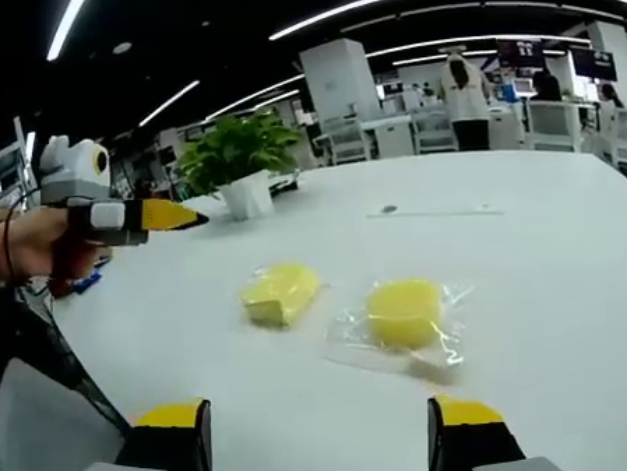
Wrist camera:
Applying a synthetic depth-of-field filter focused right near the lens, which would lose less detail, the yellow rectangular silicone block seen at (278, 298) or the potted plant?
the yellow rectangular silicone block
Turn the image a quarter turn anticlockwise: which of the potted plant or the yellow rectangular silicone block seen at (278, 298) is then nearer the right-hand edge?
the yellow rectangular silicone block
